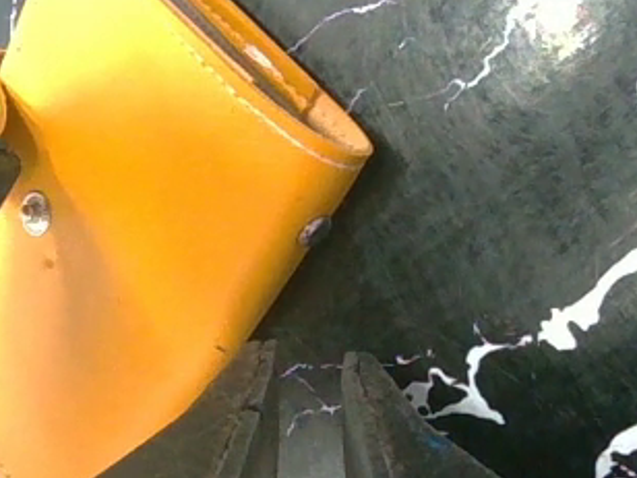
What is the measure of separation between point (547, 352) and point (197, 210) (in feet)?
0.199

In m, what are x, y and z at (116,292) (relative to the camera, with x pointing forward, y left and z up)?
(0.162, 0.037, -0.010)

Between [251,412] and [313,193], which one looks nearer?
[251,412]

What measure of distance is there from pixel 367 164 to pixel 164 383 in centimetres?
5.3

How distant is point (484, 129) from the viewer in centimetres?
13.7

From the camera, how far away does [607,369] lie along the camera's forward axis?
0.127m

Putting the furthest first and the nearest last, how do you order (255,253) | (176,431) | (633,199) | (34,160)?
(34,160) → (255,253) → (633,199) → (176,431)

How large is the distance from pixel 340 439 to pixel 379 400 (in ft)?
0.145

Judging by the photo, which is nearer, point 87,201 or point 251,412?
point 251,412

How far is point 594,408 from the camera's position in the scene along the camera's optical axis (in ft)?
0.423

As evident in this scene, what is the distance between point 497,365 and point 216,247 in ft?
0.162

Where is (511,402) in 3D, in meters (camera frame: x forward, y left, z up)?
(0.136, -0.030, -0.025)

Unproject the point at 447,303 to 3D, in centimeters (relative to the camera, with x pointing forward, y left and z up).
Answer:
(14.2, -2.1, -1.0)

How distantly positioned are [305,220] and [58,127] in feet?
0.180

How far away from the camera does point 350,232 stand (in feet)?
0.501

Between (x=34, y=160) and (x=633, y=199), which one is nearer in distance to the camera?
(x=633, y=199)

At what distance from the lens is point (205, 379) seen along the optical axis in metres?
0.157

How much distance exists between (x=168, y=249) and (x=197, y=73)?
3.0cm

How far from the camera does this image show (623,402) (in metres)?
0.126

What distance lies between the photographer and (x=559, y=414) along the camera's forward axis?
0.433ft

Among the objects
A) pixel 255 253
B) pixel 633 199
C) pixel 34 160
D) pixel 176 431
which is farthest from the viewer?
pixel 34 160

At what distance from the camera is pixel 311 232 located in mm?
144

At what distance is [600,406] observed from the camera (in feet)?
0.421
